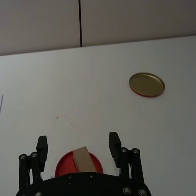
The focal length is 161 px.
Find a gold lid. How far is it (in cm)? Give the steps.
Pixel: (146, 84)
Edge pixels: (129, 84), (164, 84)
Apparent span = 164 − 129 = 35 px
True span ≈ 6.7 cm
Distance = focal length × true span ÷ apparent span = 161 × 6.7 ÷ 35 = 30.8 cm
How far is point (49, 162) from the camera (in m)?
0.23
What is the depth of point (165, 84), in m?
0.31
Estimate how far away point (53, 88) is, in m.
0.32
